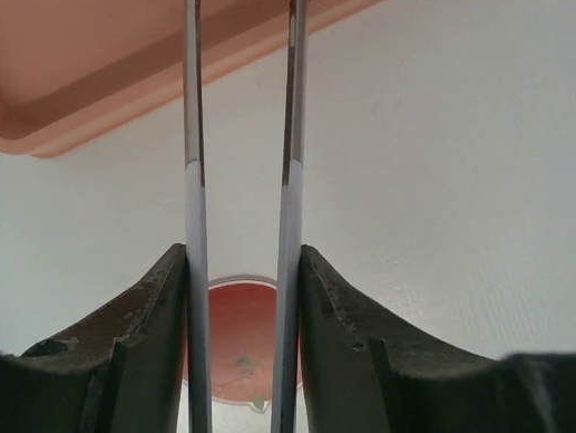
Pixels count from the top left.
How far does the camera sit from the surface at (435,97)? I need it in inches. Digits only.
10.0
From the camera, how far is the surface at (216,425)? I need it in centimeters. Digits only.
29.5
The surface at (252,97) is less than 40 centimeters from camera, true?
yep
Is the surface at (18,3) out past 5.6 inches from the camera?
yep
